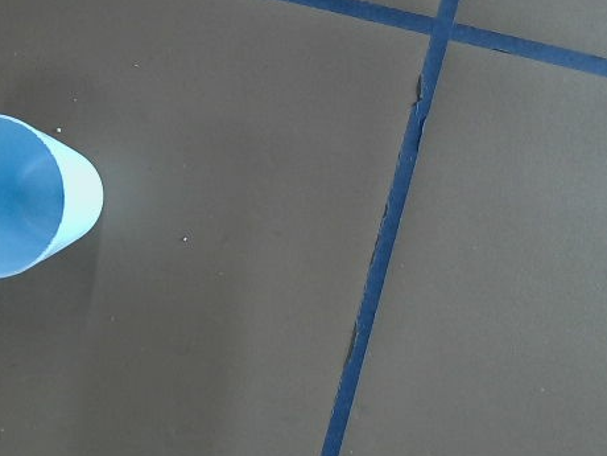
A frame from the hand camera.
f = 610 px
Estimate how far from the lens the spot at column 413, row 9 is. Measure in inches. That's 13.8 inches.
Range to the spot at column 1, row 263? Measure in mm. About 292 millimetres.
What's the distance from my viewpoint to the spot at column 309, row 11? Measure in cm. It's roughly 34.9 centimetres from the lens.
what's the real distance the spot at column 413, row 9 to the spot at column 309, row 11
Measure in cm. Approximately 6.0 centimetres.
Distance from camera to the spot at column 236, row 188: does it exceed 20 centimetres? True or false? true
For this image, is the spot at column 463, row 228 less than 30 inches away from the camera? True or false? true
